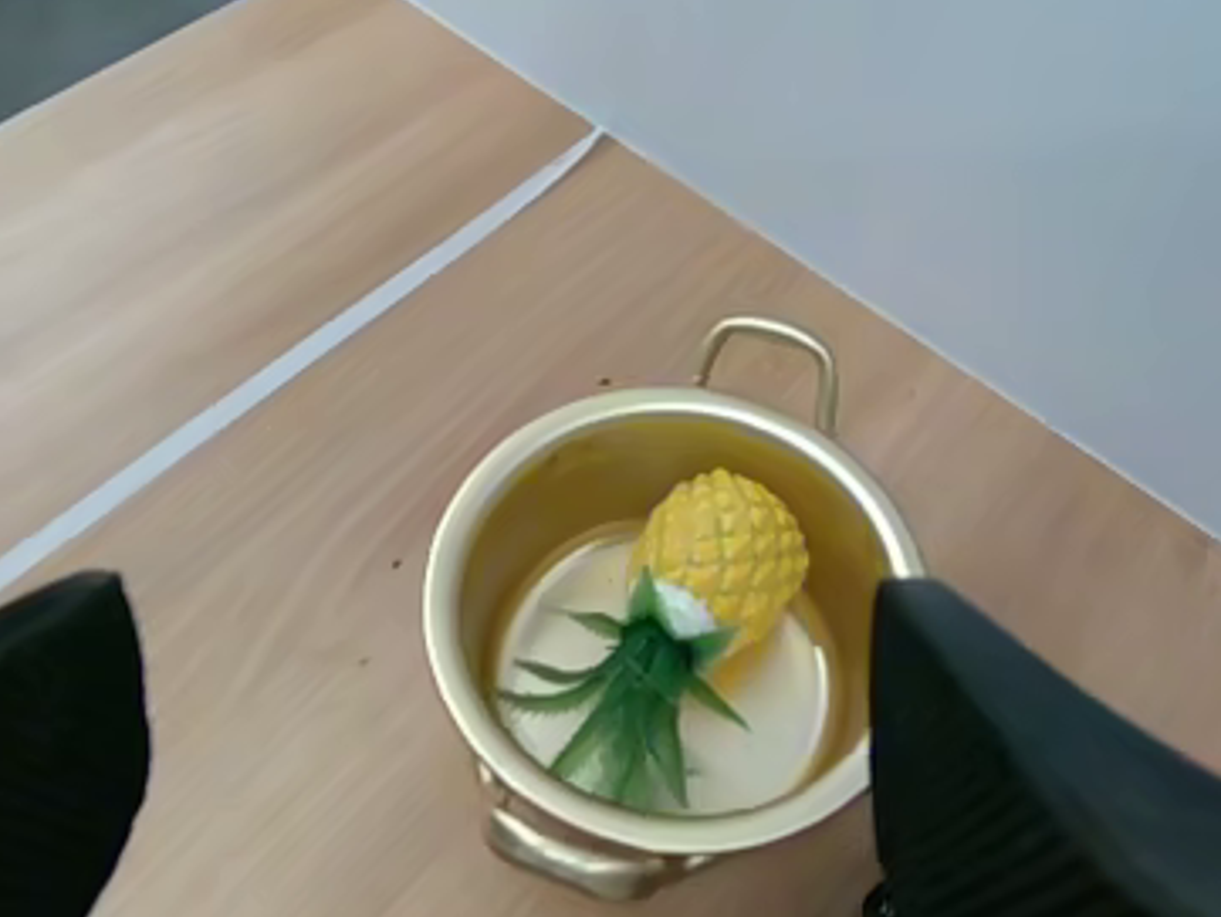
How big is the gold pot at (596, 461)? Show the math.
Physical span ≈ 16.1 cm
Edges: (452, 711), (898, 516)
Apparent span = √((898 - 452)² + (711 - 516)²) = 487 px
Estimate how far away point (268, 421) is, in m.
0.544
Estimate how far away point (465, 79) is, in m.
0.689
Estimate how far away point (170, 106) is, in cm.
66.2
